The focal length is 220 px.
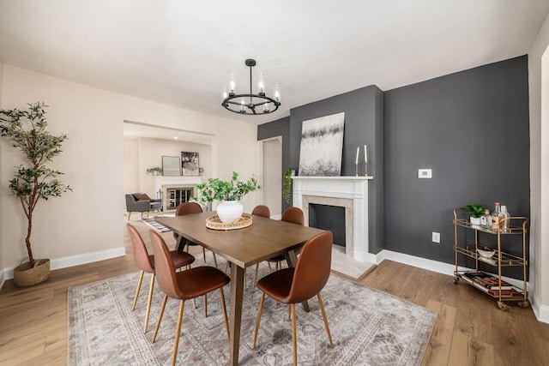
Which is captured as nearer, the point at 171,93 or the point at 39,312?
the point at 39,312

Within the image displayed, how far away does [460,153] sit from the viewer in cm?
263

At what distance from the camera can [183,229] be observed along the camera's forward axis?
1904 millimetres

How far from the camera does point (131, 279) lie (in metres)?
2.53

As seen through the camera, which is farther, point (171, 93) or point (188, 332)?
point (171, 93)

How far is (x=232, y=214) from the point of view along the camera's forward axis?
1.93 metres

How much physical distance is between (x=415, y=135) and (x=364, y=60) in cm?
131

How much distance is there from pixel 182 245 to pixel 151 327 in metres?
0.81

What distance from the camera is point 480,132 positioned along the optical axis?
8.21 feet

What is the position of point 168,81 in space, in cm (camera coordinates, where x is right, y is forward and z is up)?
(-143, 291, 136)

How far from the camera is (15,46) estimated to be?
2.13m

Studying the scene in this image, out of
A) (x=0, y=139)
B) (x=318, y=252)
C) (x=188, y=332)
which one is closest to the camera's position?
(x=318, y=252)

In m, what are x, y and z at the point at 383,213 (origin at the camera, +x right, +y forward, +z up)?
(1.63, 3.25, -0.45)

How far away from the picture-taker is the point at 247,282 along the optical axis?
248 centimetres

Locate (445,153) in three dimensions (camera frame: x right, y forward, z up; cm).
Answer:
(216, 273, 38)

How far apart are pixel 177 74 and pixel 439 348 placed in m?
3.65

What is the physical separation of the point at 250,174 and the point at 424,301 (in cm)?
401

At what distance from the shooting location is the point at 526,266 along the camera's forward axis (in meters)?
2.20

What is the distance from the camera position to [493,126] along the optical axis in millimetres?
2424

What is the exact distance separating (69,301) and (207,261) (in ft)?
4.71

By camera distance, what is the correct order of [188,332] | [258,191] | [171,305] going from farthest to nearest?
[258,191], [171,305], [188,332]

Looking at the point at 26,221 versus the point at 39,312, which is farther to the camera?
the point at 26,221

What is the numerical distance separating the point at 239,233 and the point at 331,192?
78.5 inches
